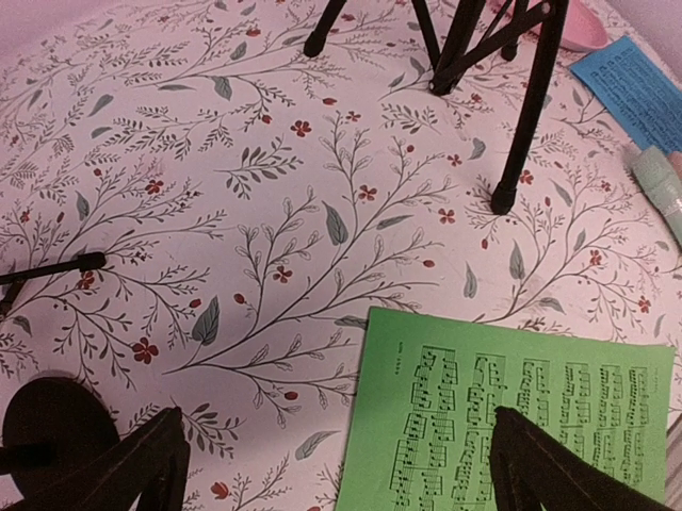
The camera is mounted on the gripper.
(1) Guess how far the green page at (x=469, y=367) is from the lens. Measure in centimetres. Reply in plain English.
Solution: The photo places the green page at (x=469, y=367) at a depth of 22.5 centimeters.
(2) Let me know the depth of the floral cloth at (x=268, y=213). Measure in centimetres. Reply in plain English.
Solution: From where the picture was taken, the floral cloth at (x=268, y=213) is about 25.6 centimeters away.
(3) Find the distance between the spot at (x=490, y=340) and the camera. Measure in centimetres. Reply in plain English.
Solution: The camera is separated from the spot at (x=490, y=340) by 23.3 centimeters.
